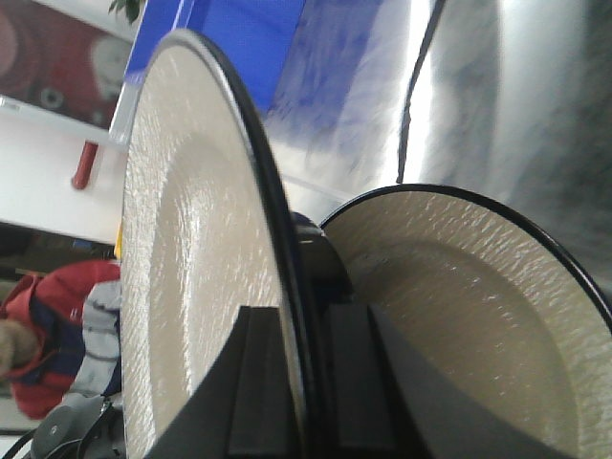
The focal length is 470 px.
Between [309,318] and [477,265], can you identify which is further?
[477,265]

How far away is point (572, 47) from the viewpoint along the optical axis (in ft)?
1.097

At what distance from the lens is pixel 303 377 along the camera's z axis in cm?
8.2

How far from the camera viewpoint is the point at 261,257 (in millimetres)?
153

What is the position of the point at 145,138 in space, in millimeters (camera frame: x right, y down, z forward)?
(-75, -36, 222)

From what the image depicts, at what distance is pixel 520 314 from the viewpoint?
0.705 ft

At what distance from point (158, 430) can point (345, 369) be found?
0.173m

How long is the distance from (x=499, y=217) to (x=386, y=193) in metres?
0.059

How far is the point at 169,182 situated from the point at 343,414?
16.6cm

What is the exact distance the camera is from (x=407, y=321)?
25.3cm

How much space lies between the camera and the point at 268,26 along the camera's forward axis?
0.725m

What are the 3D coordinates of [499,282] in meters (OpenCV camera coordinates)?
(0.089, 0.031, 0.219)

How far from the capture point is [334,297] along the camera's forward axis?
0.108m

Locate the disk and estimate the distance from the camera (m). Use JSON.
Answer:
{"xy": [191, 240], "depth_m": 0.218}

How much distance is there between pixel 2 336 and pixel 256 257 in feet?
4.817

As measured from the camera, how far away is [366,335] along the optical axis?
0.093 m

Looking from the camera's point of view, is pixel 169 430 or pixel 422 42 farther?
pixel 422 42

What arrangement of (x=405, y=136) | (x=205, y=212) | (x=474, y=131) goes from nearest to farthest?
(x=205, y=212) < (x=474, y=131) < (x=405, y=136)
